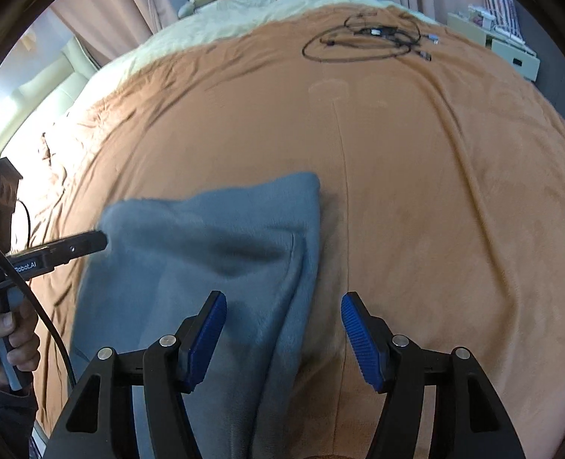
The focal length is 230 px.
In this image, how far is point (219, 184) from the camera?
20.7cm

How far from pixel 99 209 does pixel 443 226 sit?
0.414 meters

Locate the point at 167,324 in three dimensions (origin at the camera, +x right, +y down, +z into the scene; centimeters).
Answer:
(-7.3, 6.0, 12.7)

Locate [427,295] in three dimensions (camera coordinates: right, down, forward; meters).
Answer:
(0.081, 0.036, 0.108)

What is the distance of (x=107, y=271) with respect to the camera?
0.148 meters

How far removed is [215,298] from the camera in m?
0.101

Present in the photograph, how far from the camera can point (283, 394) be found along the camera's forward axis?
0.095m

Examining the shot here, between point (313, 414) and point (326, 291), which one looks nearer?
point (313, 414)

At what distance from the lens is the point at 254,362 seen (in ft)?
0.335

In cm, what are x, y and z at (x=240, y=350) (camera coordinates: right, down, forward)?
(-2.2, 6.2, 10.8)

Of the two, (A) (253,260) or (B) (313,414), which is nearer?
(B) (313,414)

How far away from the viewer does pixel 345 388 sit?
9.5 cm

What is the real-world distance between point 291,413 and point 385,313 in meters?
0.073

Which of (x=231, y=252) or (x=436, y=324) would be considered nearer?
(x=436, y=324)

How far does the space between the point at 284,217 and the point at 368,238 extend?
53mm

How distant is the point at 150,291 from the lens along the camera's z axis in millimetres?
144

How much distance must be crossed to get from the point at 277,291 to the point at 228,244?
0.041m

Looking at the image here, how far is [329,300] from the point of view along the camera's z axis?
4.84 inches

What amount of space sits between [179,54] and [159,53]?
0.098m

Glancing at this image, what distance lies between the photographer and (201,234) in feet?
0.452

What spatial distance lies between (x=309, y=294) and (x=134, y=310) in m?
0.128
